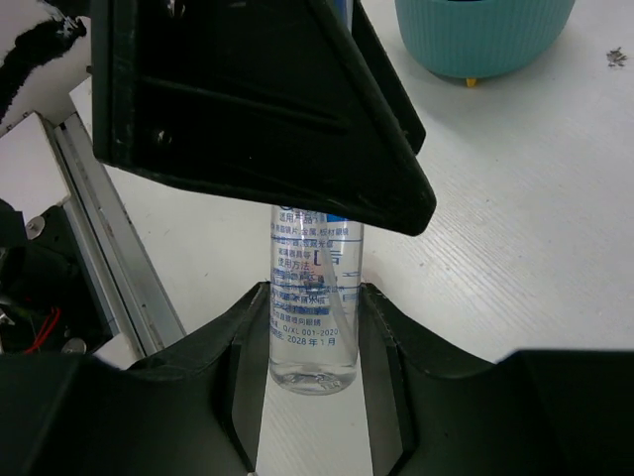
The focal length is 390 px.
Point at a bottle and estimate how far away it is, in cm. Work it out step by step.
Pixel: (315, 247)
Endpoints: (271, 299), (357, 302)
Apparent span = √((357 − 271)² + (302 − 299)²) = 86 px
True span ≈ 2.9 cm
Distance from the camera = focal length × true span ÷ apparent span = 390 × 2.9 ÷ 86 = 13.2 cm
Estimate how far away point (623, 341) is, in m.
0.25
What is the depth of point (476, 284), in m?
0.29
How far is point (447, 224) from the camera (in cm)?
31.3
